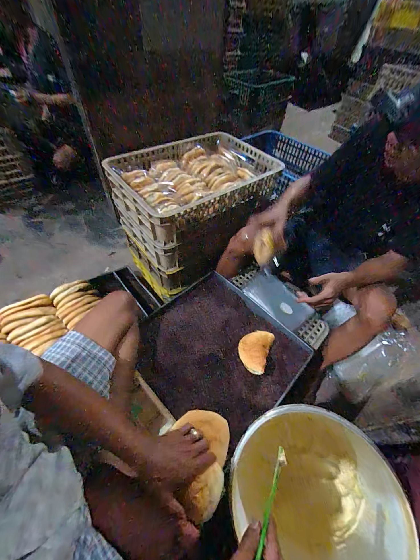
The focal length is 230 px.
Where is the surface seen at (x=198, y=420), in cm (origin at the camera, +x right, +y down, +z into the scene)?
(-2.8, 34.1, 55.4)

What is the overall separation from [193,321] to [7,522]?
0.549 m

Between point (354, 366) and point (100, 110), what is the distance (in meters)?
1.369

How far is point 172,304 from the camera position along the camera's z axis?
0.775 m

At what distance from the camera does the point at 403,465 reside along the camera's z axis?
555 millimetres

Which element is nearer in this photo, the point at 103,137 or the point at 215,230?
the point at 215,230

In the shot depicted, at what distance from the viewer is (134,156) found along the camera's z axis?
934mm

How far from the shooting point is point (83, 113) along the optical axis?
996 millimetres

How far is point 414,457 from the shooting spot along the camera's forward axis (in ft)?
1.794

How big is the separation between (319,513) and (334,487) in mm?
77

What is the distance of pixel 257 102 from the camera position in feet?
4.087

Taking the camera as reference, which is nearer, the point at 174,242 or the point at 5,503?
the point at 5,503

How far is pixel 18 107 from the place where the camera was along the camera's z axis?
50.02 inches

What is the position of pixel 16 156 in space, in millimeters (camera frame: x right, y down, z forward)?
(-1077, -687, 1269)

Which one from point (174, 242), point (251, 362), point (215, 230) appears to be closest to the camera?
point (251, 362)

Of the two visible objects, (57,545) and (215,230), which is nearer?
(57,545)

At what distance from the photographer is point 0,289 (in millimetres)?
1204

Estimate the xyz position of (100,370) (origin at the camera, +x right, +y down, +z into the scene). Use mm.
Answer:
(-244, 202, 512)

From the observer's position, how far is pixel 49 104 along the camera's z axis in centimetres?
123.1

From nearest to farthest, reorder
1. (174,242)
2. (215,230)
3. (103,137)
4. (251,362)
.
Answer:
(251,362), (174,242), (215,230), (103,137)

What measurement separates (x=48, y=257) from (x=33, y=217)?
26.5 centimetres

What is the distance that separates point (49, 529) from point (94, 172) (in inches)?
51.88

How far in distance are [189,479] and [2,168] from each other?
171.7 cm
